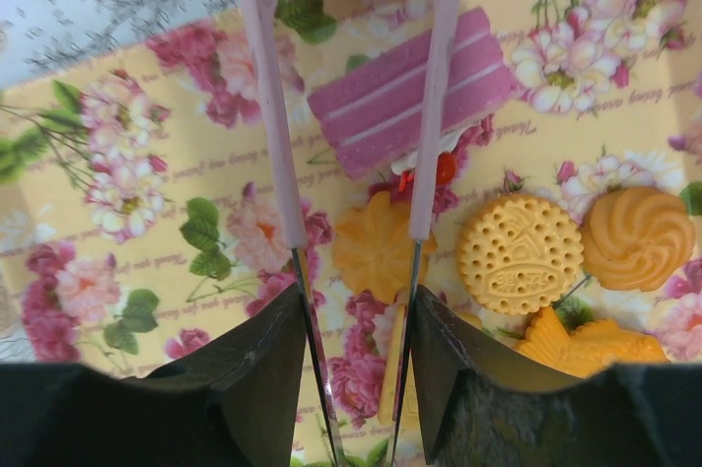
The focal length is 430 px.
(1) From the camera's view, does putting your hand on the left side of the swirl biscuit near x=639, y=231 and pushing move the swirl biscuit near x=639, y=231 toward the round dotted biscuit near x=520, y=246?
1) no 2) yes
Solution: 1) no
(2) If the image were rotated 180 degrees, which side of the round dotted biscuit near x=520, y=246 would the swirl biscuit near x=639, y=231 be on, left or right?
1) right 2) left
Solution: 2) left
